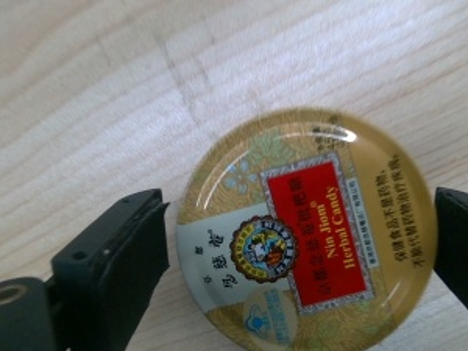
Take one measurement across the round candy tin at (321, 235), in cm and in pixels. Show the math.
Physical size: about 6.9 cm
Opposite edges: (178, 235), (436, 235)
Apparent size = 436 - 178 = 258 px
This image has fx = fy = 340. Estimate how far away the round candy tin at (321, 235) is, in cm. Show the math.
Depth = focal length * physical size / apparent size = 340 * 6.9 / 258 = 9.1 cm
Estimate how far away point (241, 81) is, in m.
0.113
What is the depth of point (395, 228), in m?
0.089
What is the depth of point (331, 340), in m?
0.091
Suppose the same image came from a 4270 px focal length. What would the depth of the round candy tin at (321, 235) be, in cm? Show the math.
Depth = focal length * physical size / apparent size = 4270 * 6.9 / 258 = 114.2 cm
